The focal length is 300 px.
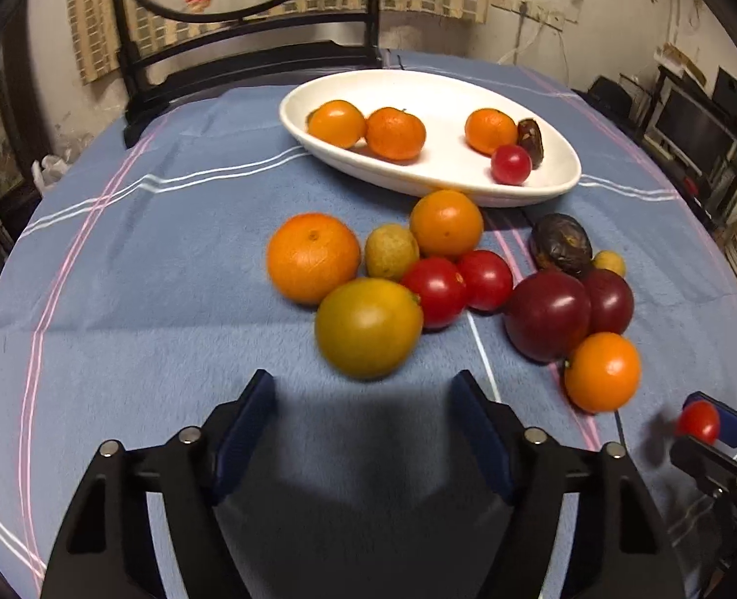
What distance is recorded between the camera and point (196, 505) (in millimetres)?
47

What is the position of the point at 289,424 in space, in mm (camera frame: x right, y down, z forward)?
(-31, 49, 109)

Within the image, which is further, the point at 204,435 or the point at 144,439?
the point at 144,439

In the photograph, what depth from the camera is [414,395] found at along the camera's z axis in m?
0.118

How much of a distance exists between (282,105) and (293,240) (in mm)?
148

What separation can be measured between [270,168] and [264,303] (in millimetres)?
120

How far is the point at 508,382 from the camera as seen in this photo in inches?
4.76

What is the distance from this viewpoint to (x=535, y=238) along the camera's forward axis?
0.153m

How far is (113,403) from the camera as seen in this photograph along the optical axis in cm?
10.3

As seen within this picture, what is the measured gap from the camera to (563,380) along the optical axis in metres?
0.120

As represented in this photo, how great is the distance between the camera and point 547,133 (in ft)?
0.739

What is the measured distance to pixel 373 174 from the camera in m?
0.154

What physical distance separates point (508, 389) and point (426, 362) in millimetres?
40

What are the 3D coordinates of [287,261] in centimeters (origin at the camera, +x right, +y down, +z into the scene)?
(-3.3, -1.6, 12.1)

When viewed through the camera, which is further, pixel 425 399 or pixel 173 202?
pixel 173 202

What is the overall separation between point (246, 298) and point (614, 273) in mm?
190

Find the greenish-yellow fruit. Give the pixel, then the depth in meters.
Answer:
(368,327), 0.101 meters

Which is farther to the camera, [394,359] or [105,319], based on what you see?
[105,319]
